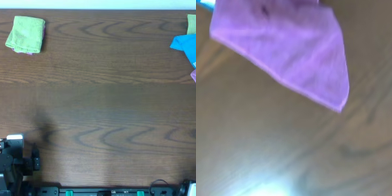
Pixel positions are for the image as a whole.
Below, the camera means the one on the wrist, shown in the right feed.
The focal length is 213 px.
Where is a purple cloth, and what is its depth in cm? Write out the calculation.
Pixel: (287, 38)
Edge pixels: (211, 36), (342, 36)
Size in the image = 342 - 211 = 131 px
Real size: about 16.9 cm
Distance from the camera = focal length * real size / size in the image = 213 * 16.9 / 131 = 27.5 cm
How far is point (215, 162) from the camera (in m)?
0.274
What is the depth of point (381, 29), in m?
0.286
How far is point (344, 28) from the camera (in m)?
0.285
